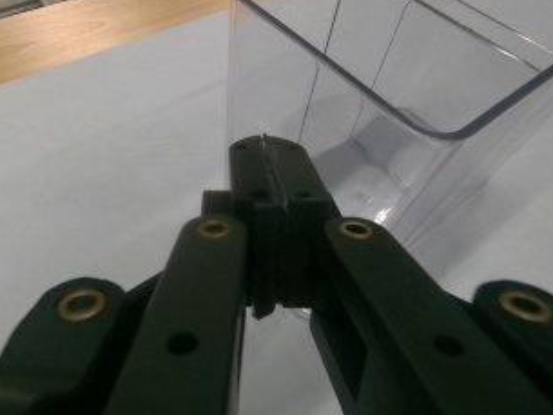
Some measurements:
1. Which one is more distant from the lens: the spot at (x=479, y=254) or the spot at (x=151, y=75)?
spot at (x=151, y=75)
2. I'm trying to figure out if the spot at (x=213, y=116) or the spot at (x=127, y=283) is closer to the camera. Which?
spot at (x=127, y=283)
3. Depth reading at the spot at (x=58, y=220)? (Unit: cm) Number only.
15.9
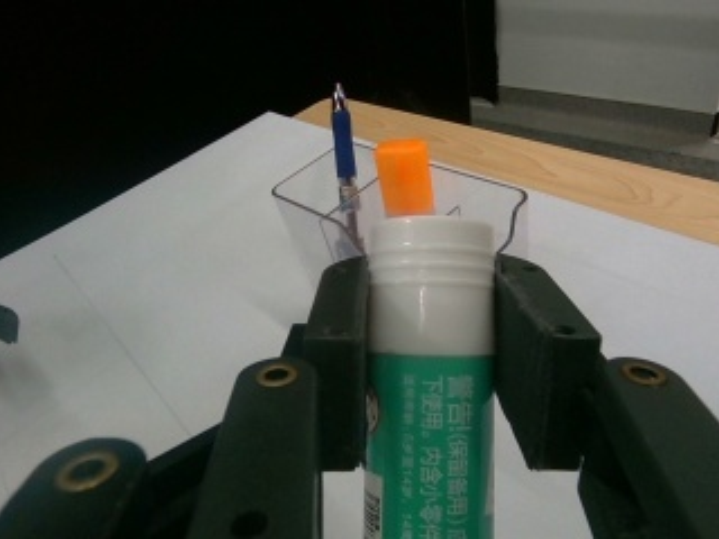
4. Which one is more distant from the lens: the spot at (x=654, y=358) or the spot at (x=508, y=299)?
spot at (x=654, y=358)
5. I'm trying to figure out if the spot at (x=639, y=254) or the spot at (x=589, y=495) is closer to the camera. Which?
spot at (x=589, y=495)
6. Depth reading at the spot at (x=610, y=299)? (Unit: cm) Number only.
28.5
